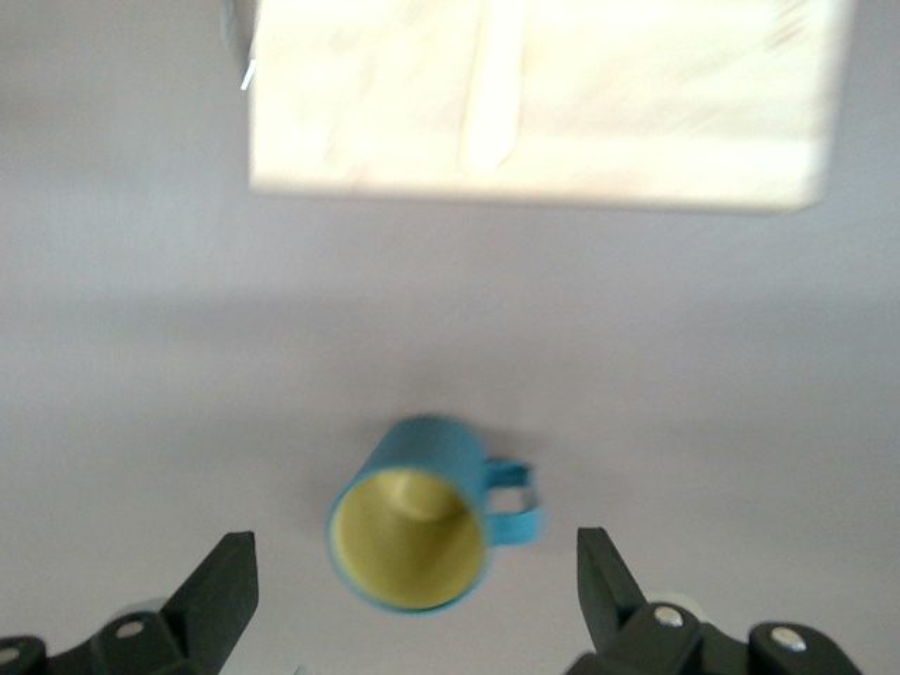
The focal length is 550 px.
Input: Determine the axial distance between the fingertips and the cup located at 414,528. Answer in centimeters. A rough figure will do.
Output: Close to 18 cm.
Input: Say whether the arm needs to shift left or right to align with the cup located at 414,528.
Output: Left, that's it.
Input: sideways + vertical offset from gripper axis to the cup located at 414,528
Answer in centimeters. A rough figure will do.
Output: You'd move 1 cm left and 8 cm down.
